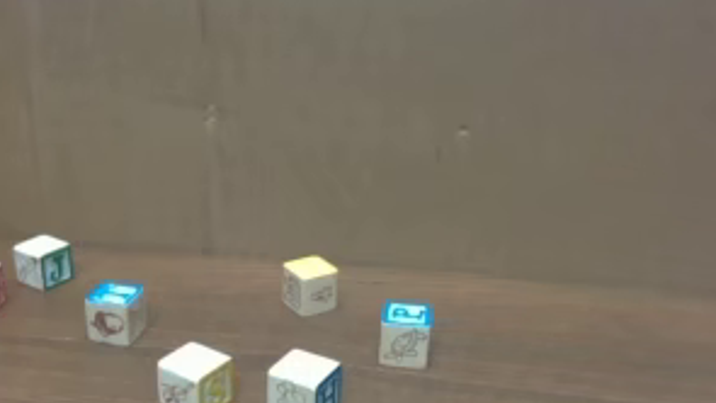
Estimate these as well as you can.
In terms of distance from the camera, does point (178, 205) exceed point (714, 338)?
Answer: Yes.
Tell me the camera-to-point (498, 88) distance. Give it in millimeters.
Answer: 588
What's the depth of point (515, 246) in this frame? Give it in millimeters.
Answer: 626
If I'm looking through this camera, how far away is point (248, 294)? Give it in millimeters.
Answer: 577
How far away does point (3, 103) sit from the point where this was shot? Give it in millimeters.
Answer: 626
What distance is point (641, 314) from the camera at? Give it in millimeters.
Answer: 583
